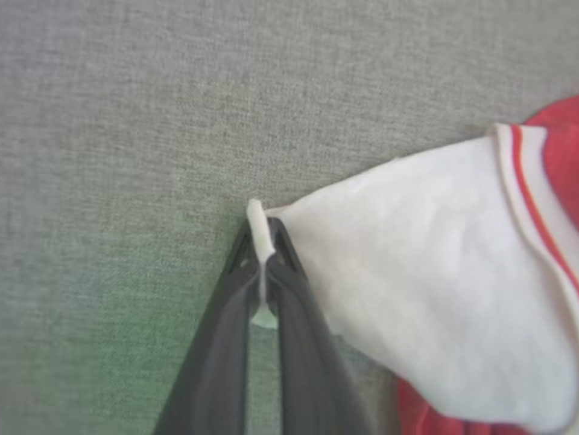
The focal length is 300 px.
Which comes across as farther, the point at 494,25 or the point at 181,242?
the point at 494,25

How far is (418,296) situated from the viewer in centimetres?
11.1

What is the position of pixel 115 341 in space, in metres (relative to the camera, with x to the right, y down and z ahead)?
(-0.059, 0.043, 0.094)

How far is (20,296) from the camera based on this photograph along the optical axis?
0.284ft

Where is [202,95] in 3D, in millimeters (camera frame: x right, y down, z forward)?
(-29, -41, 95)

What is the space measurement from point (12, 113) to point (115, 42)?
4.2 centimetres

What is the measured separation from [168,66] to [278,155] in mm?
48

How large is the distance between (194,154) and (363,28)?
0.250ft

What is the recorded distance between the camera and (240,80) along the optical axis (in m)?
0.098

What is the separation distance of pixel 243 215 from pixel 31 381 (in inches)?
3.69

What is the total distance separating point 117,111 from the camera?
0.293 feet

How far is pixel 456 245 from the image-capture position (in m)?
0.115

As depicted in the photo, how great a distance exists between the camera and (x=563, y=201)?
0.399 ft

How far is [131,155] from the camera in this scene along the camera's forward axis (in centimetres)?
9.1

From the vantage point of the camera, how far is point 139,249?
9.4 cm

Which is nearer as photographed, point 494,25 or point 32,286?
point 32,286

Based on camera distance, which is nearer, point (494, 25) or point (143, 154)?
point (143, 154)

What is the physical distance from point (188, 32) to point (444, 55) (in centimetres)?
9.4

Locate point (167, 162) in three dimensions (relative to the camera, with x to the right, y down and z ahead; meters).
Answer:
(-0.041, -0.019, 0.094)

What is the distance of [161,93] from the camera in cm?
9.2

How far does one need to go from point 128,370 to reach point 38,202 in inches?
2.55
